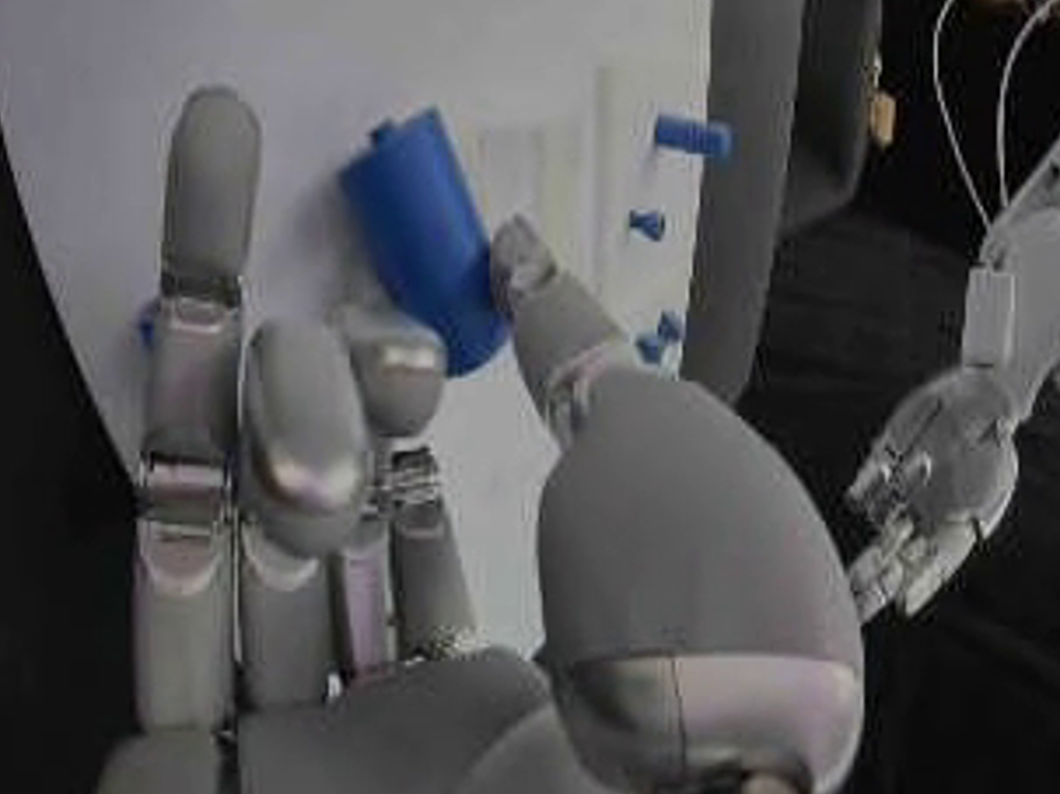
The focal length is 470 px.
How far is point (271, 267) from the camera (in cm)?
12.6
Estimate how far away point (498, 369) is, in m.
0.21
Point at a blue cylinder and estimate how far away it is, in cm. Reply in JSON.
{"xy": [425, 243], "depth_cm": 12.3}
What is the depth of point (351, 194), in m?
0.12
